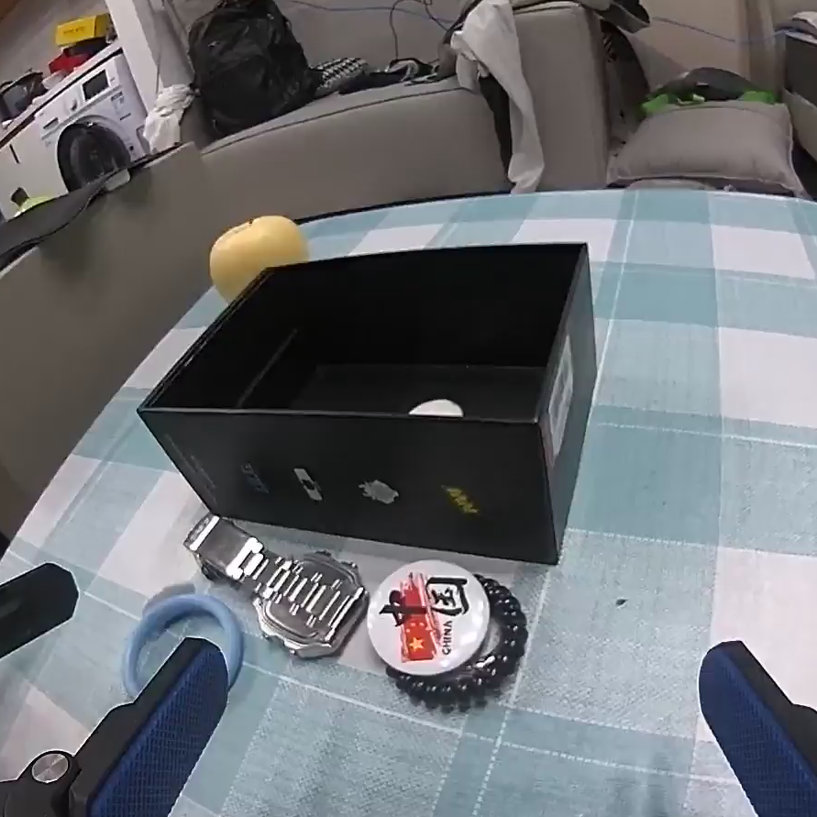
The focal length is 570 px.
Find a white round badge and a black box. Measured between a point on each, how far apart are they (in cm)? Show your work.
White round badge: pixel (432, 608), depth ≈ 18.7 cm
Black box: pixel (284, 418), depth ≈ 18.6 cm
Difference in the image plane ≈ 8.2 cm
Depth difference = 18.7 - 18.6 = 0.1 cm
Straight-line distance = √(difference in the image plane² + depth difference²) = √(8.2² + 0.1²) = 8.2 cm
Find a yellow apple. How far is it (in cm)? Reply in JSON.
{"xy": [259, 244], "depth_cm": 34.5}
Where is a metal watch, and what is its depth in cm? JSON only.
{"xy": [310, 600], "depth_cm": 19.9}
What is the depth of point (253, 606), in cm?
22.0
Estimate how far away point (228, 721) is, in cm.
18.6
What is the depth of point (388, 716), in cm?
17.9
